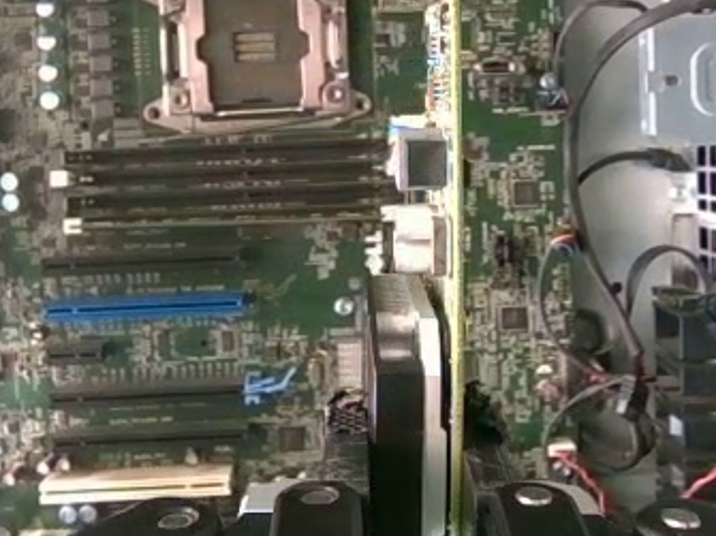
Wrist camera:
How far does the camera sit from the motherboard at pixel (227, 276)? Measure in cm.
39.0
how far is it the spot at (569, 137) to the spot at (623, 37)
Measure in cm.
6.7
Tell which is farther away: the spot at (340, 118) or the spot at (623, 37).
spot at (340, 118)
